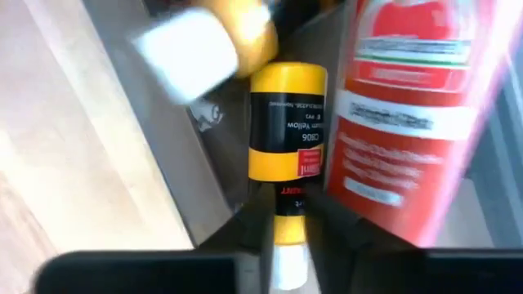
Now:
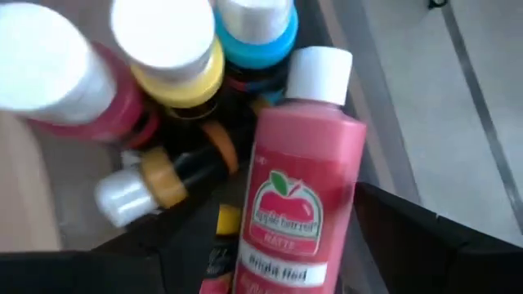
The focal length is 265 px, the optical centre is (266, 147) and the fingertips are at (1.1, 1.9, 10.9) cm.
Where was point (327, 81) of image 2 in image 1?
out of view
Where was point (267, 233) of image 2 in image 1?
[382, 67]
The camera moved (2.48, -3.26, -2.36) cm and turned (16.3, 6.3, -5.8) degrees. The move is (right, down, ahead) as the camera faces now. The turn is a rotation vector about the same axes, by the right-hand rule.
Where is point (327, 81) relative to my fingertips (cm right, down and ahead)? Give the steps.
Match in image 1: out of view, so can't triangulate
Depth by eye ≈ 10.5 cm
Right of the camera = (x − centre x) × depth ÷ focal length = (327 − 266) × 10.5 ÷ 265 = 2.4 cm
Down from the camera = (y − centre y) × depth ÷ focal length = (81 − 147) × 10.5 ÷ 265 = -2.6 cm
From the fingertips = (right, down, depth) − fingertips = (2.4, -2.6, 10.5) − (1.1, 1.9, 10.9) = (1.3, -4.5, -0.4) cm
Between the fingers? no
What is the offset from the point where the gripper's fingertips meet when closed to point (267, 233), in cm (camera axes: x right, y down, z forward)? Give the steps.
Match in image 1: (382, 67)
Lens distortion: small
With the camera's turn undone = (382, 67) rotated by (-16.3, -6.3, 5.8) degrees = (348, 156)
Disparity in x = 348 − 267 = 81 px
Pixels from centre = 348 − 266 = 82 px
Depth = (focal length × move right − pixels from centre × move ahead) ÷ disparity = (265 × 2.48 − 82 × (-2.36)) ÷ 81 = (657.2 − (-193.52)) ÷ 81 = 850.72 ÷ 81 = 10.5 cm
Right of the camera = (x − centre x) × depth ÷ focal length = (267 − 266) × 10.5 ÷ 265 = 0.0 cm
Down from the camera = (y − centre y) × depth ÷ focal length = (233 − 147) × 10.5 ÷ 265 = 3.4 cm
From the fingertips = (right, down, depth) − fingertips = (0.0, 3.4, 10.5) − (1.1, 1.9, 10.9) = (-1.1, 1.5, -0.4) cm
Between the fingers? maybe
